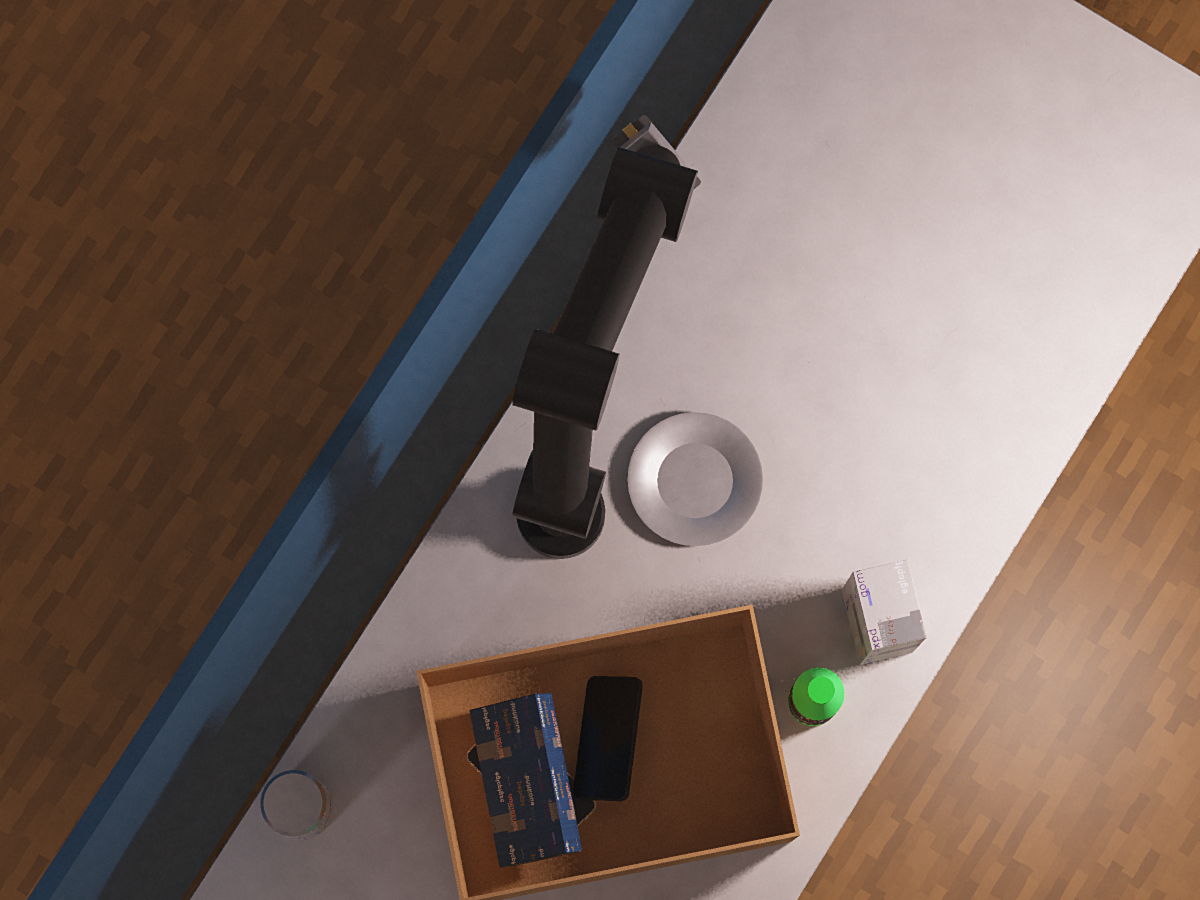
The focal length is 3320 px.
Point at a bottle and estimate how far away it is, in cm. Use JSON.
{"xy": [816, 696], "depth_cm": 369.5}
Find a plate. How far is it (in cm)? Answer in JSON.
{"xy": [695, 479], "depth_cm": 387.7}
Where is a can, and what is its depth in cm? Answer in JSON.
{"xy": [296, 805], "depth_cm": 371.1}
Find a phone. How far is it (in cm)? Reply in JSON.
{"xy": [607, 738], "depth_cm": 379.9}
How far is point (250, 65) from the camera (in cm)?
464.1
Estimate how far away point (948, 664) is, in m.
4.508
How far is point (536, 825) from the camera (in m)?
3.753
